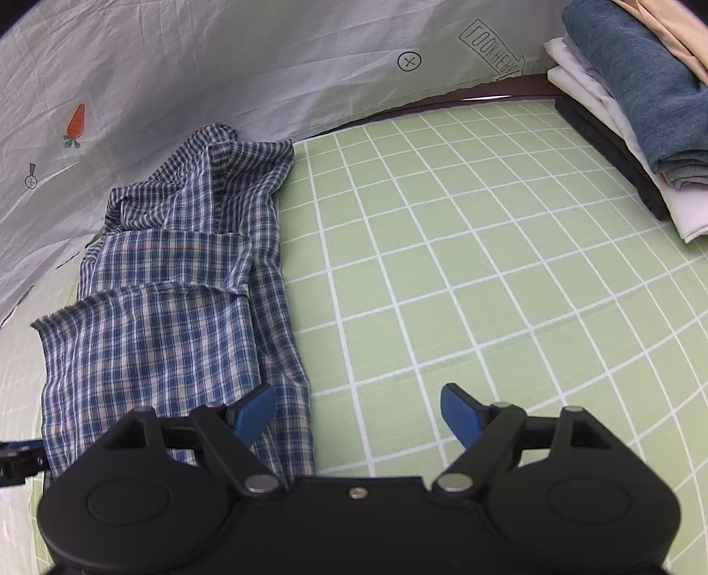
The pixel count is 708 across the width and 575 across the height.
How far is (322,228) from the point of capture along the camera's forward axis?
268mm

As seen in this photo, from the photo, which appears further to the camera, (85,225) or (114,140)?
(85,225)

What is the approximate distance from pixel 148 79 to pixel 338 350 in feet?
1.263

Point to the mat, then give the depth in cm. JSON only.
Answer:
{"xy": [487, 266], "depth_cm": 21.5}

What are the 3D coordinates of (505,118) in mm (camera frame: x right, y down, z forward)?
(179, -235, 336)

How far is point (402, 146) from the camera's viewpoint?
12.77 inches

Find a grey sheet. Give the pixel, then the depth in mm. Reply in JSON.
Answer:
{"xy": [221, 58], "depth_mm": 273}

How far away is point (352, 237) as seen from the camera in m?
0.255

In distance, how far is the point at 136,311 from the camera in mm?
197

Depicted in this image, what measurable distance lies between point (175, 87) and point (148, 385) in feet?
1.116

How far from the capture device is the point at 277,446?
0.161 metres

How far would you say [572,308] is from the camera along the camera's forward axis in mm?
183

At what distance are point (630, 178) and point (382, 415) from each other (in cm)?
33.2

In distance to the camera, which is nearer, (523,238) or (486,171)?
(523,238)

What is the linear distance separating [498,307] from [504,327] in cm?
1.5

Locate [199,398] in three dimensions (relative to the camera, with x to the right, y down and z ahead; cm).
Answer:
(-10.3, 5.8, 18.5)

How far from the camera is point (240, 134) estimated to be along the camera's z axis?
1.210 ft

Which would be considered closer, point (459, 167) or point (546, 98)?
point (459, 167)

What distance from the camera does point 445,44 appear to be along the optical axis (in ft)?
0.928

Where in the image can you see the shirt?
[177,283]
